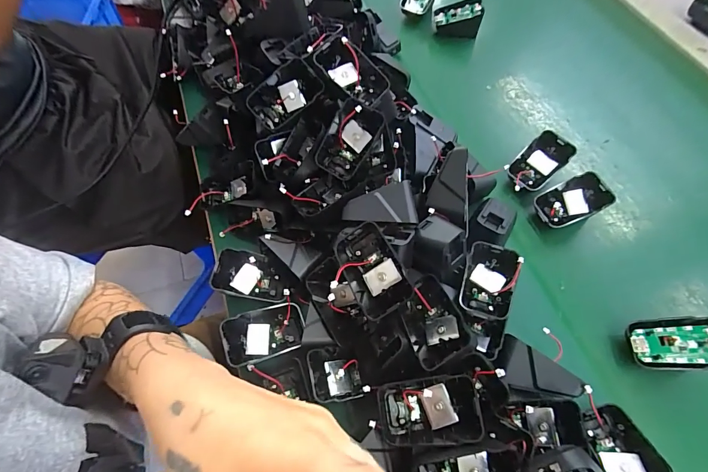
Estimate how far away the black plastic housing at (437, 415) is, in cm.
26.0
